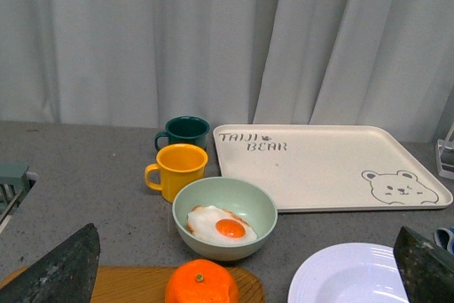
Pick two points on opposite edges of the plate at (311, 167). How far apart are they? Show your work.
Physical size ≈ 38.4 cm
Edge pixels: (220, 168), (425, 168)
Size in the image = 425 − 220 = 205 px
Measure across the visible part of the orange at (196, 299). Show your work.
Physical size ≈ 7.2 cm
Edge pixels: (165, 299), (238, 299)
Size in the image = 238 − 165 = 73 px
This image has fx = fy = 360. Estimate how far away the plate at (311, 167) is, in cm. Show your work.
Depth = focal length × physical size ÷ size in the image = 360 × 38.4 ÷ 205 = 67.4 cm
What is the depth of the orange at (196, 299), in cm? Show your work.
Depth = focal length × physical size ÷ size in the image = 360 × 7.2 ÷ 73 = 35.5 cm
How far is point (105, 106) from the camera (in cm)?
73.6
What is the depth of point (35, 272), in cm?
7.6
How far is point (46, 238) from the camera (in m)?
0.472
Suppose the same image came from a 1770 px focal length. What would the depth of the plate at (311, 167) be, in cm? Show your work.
Depth = focal length × physical size ÷ size in the image = 1770 × 38.4 ÷ 205 = 331.6 cm
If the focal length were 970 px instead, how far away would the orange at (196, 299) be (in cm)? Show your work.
Depth = focal length × physical size ÷ size in the image = 970 × 7.2 ÷ 73 = 95.7 cm
